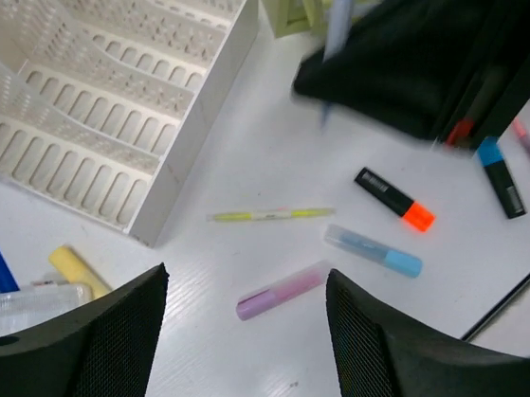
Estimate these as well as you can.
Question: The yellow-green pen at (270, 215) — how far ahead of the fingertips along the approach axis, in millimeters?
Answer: roughly 218 mm

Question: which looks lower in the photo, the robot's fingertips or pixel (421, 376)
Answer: pixel (421, 376)

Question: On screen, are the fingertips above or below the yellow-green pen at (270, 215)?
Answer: below

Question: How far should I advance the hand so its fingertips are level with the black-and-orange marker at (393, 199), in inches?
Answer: roughly 9.1 in

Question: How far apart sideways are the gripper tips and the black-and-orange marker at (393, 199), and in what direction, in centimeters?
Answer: 16.4 cm right

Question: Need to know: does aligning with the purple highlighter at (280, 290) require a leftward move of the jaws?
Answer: no

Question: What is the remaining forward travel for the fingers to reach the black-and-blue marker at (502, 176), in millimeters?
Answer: roughly 264 mm

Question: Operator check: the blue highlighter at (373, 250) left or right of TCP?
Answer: right

